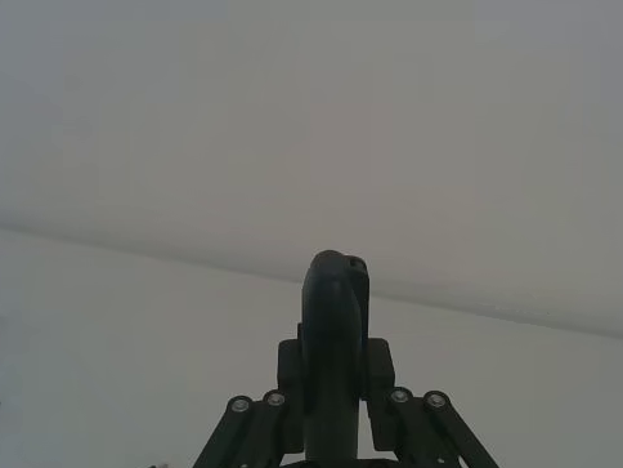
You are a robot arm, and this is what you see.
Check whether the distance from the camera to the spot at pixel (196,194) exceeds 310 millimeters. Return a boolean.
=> True
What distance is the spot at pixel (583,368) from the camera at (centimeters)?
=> 36.8 centimeters.
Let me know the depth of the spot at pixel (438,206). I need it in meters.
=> 0.447 meters.
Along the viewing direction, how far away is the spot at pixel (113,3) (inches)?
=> 19.5 inches.
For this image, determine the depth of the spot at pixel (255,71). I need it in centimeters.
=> 46.5 centimeters.
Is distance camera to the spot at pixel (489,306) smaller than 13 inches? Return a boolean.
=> False
